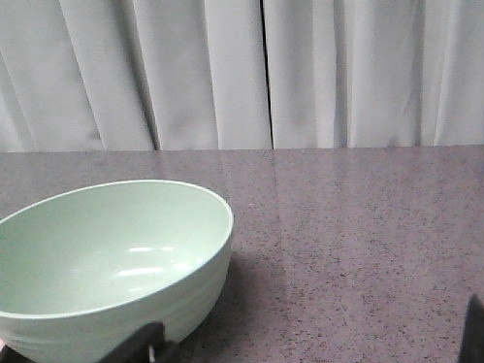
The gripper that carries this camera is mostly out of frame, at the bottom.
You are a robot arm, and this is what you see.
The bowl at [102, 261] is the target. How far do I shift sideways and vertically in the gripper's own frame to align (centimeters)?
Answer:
The gripper should go 20.1 cm to the left and 12.5 cm down.
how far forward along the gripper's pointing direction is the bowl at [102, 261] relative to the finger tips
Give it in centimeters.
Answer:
31.7 cm from the fingertips.
